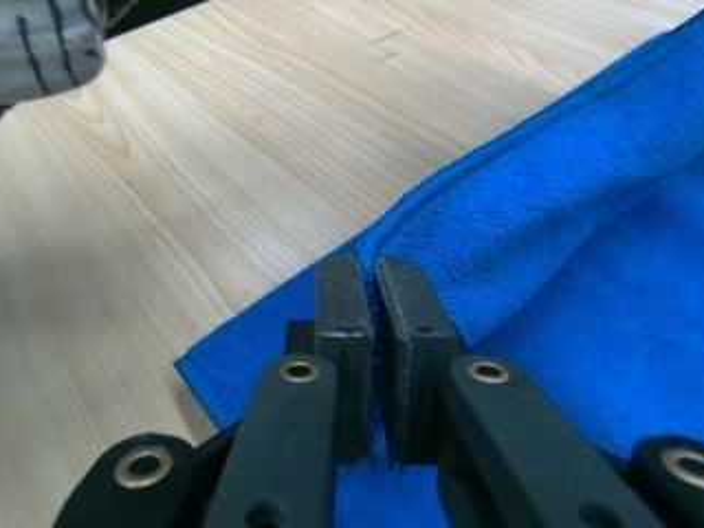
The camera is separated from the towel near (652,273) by 192 millimetres.
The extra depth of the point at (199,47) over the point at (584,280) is 141 millimetres.
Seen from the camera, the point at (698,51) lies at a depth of 198 millimetres.
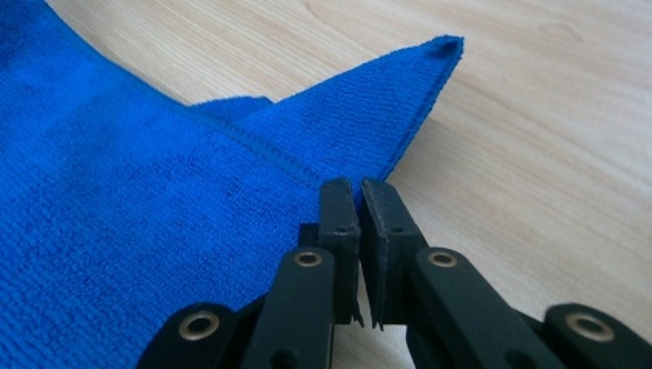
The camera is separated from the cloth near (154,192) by 121 millimetres.
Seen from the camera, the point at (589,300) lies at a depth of 118 millimetres.
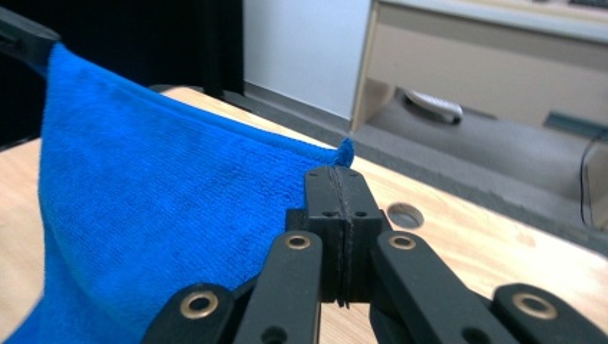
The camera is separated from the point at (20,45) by 217 millimetres.
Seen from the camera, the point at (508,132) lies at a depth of 1819 millimetres.
